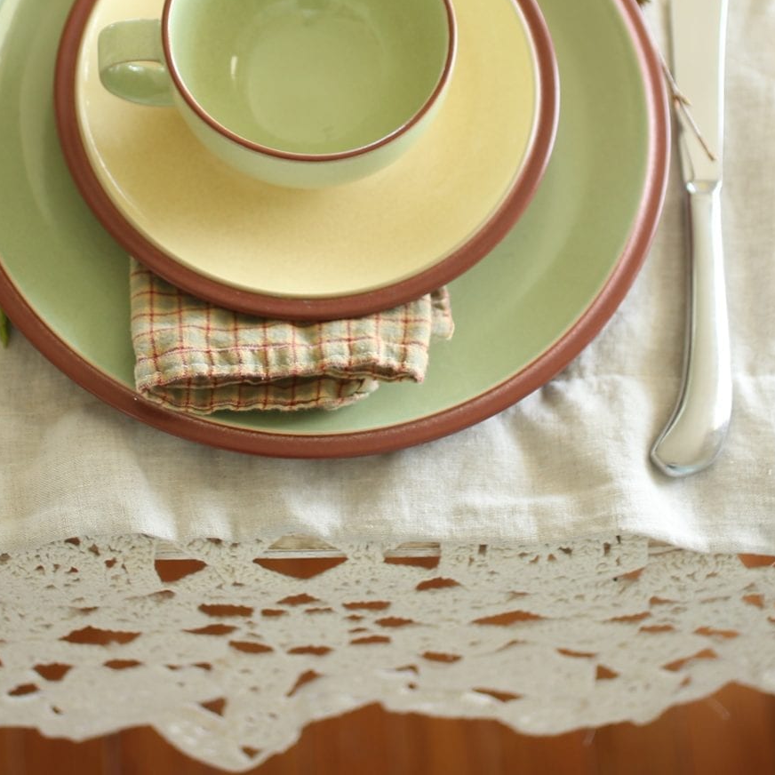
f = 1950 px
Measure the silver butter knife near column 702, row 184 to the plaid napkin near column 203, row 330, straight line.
They're about 0.218 meters apart.
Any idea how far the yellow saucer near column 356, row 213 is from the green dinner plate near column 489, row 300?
That's roughly 0.064 meters.
